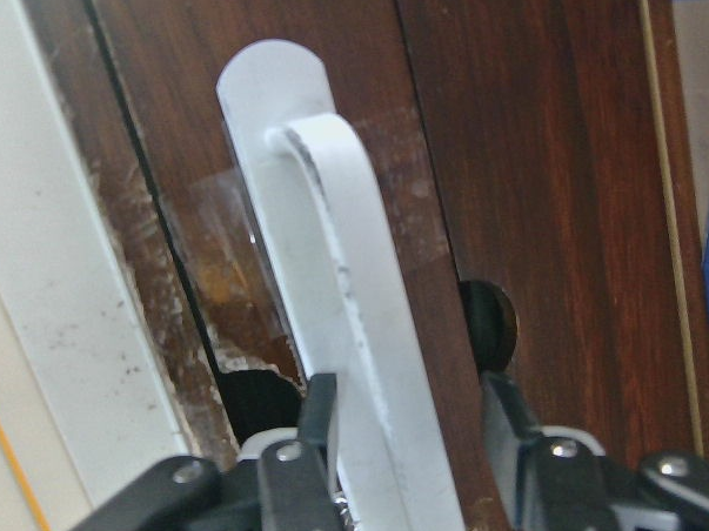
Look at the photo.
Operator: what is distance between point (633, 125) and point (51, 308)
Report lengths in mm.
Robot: About 196 millimeters.
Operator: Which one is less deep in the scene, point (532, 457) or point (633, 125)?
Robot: Point (532, 457).
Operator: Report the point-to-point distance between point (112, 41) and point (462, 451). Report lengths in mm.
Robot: About 160 millimeters.
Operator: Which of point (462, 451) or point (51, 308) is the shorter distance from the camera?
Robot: Point (51, 308).
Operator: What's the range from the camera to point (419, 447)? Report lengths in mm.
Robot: About 140 millimeters.
